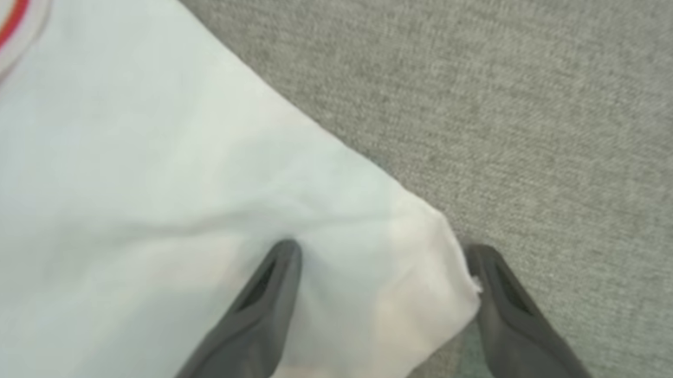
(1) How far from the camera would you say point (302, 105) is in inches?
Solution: 3.8
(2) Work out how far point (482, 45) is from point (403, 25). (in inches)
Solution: 0.7
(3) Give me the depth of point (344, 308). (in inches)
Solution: 3.7
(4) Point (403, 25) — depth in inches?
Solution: 3.8
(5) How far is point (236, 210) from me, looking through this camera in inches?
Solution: 3.7
